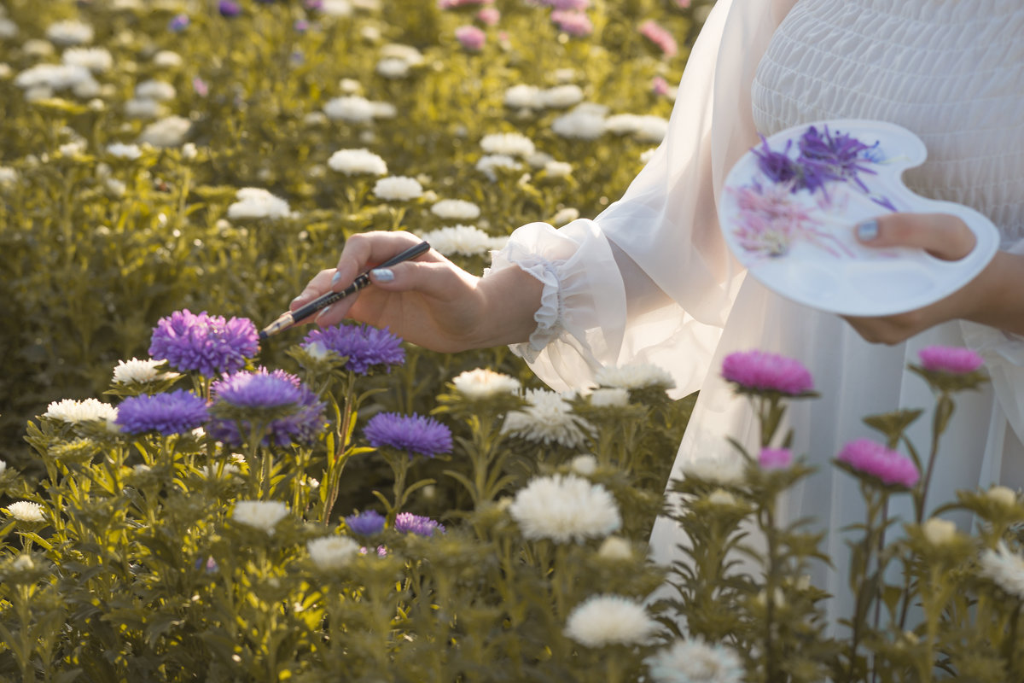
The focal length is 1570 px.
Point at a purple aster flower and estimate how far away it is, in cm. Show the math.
Pixel: (270, 400)
Endpoints: (214, 401), (322, 414)
Apparent size = √((322 − 214)² + (414 − 401)²) = 109 px
True size ≈ 8.0 cm
Depth = focal length × true size ÷ apparent size = 1570 × 8.0 ÷ 109 = 115.2 cm
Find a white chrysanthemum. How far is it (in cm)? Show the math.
Pixel: (565, 509)
Endpoints: (509, 506), (619, 513)
Apparent size = √((619 − 509)² + (513 − 506)²) = 110 px
True size ≈ 7.1 cm
Depth = focal length × true size ÷ apparent size = 1570 × 7.1 ÷ 110 = 101.3 cm
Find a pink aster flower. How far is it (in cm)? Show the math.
Pixel: (767, 371)
Endpoints: (722, 364), (813, 381)
Apparent size = √((813 − 722)² + (381 − 364)²) = 93 px
True size ≈ 5.9 cm
Depth = focal length × true size ÷ apparent size = 1570 × 5.9 ÷ 93 = 99.6 cm
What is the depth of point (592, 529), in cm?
101.5
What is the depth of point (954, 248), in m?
1.058
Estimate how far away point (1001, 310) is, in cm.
113.8
